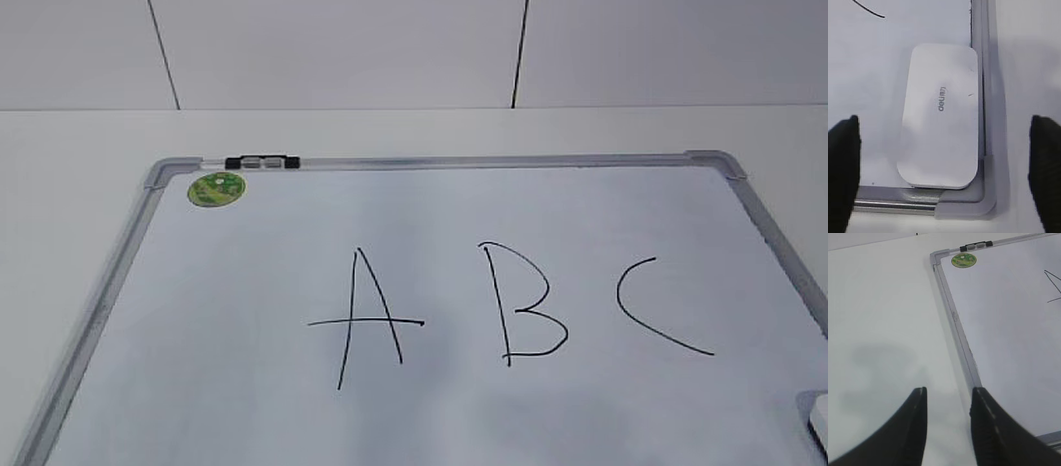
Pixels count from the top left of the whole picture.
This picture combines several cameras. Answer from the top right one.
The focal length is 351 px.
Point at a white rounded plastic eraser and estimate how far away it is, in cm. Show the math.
Position in the image: (938, 117)
Edges: (903, 113), (978, 118)
Size in the image = √((978 − 903)² + (118 − 113)²) = 75 px
True size ≈ 6.1 cm
Depth = focal length × true size ÷ size in the image = 351 × 6.1 ÷ 75 = 28.5 cm
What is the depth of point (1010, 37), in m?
0.38
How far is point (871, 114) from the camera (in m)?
0.32
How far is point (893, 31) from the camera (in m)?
0.38
